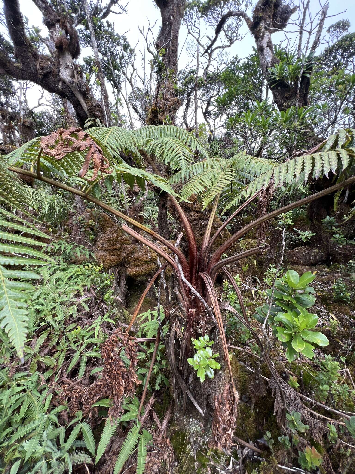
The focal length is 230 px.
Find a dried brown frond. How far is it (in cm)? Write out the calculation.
Pixel: (109, 378)
Edge pixels: (83, 413), (135, 341)
Apparent size = √((135 - 83)² + (413 - 341)²) = 89 px
Real size ≈ 30.9 cm
Depth = focal length × real size / apparent size = 230 × 30.9 / 89 = 79.9 cm
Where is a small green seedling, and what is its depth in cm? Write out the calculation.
Pixel: (204, 358)
Edge pixels: (201, 335), (204, 380)
Apparent size = √((204 - 201)² + (380 - 335)²) = 45 px
Real size ≈ 15.5 cm
Depth = focal length × real size / apparent size = 230 × 15.5 / 45 = 79.2 cm
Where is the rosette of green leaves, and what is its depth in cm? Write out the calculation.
Pixel: (294, 315)
Edge pixels: (288, 270), (304, 355)
Apparent size = √((304 - 288)² + (355 - 270)²) = 86 px
Real size ≈ 31.4 cm
Depth = focal length × real size / apparent size = 230 × 31.4 / 86 = 84.0 cm
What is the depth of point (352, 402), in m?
0.881
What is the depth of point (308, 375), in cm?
101.1
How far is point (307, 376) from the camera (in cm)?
101.3
